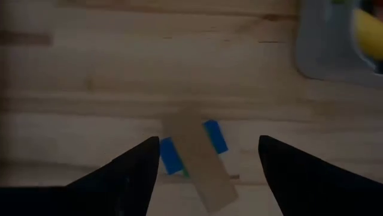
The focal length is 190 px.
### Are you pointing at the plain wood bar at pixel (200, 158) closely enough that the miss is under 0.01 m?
No.

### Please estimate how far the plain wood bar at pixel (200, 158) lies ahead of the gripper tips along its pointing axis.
About 0.025 m.

